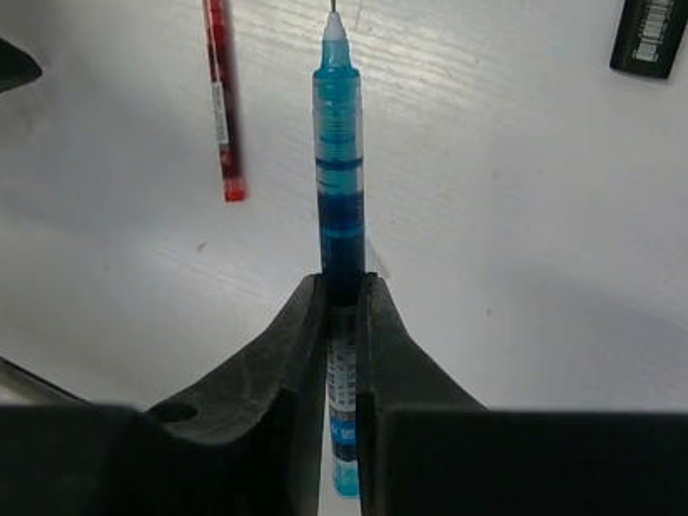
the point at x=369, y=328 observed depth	4.3 in
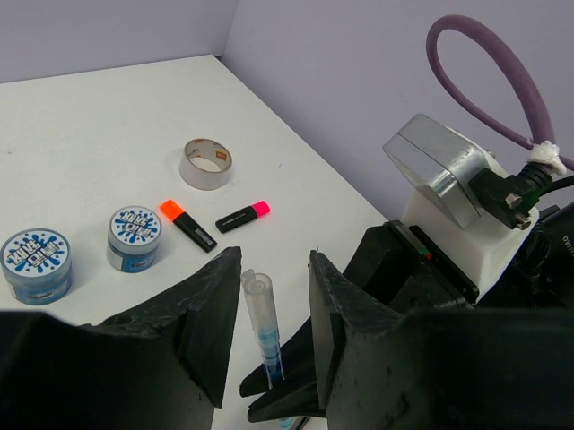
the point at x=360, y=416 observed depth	2.3 in
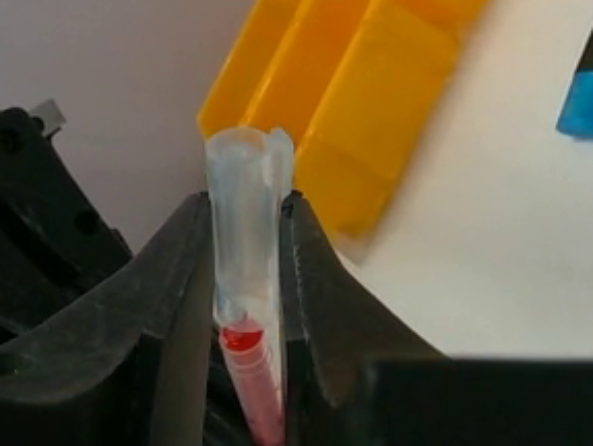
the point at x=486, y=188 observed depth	19.1 in
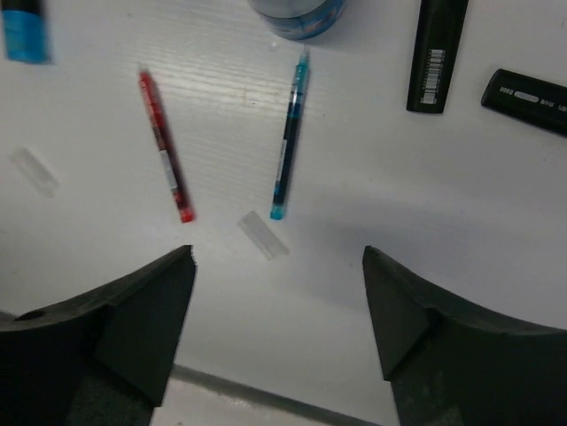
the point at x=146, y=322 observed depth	4.0 in
